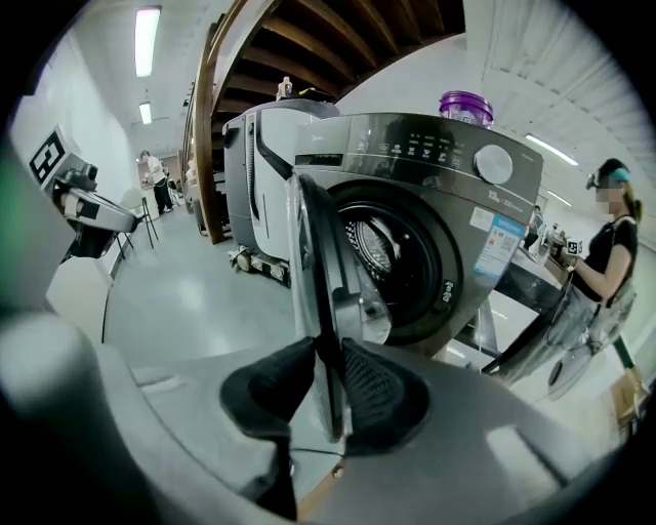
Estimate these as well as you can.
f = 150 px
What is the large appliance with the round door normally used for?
It is normally used for washing clothes and other laundry.
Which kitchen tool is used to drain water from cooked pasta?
A colander
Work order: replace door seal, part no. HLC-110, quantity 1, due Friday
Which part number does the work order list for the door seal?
HLC-110
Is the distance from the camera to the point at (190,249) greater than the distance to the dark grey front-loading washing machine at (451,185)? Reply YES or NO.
YES
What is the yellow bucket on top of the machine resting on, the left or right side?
The right side, but the bucket is purple.
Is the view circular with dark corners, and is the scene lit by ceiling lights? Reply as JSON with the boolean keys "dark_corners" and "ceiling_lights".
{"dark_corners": true, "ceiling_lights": true}
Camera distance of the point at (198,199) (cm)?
~132.8 cm
